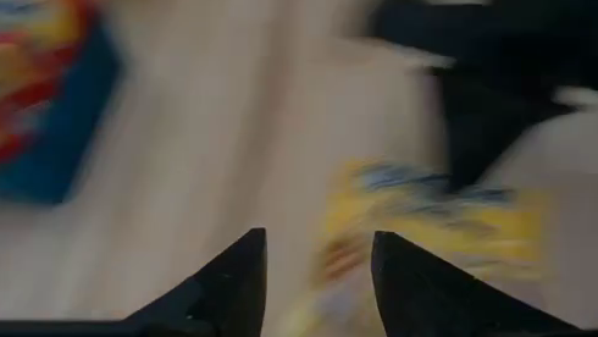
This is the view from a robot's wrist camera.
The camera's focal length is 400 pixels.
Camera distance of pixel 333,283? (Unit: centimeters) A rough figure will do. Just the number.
27
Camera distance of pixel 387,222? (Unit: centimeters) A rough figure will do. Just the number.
28
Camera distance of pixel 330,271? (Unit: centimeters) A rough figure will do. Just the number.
27
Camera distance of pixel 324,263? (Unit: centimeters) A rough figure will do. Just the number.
27
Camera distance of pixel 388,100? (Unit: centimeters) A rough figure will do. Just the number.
33
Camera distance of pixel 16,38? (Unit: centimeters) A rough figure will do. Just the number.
27
